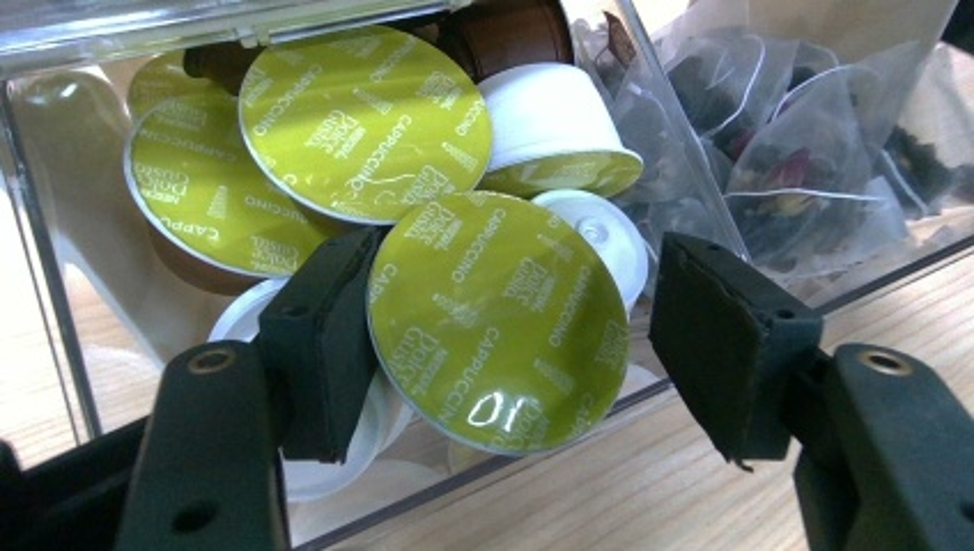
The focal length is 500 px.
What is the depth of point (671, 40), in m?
0.179
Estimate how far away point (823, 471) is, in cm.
6.5
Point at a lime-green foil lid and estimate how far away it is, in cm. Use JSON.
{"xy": [499, 324], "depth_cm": 7.8}
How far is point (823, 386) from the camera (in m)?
0.067
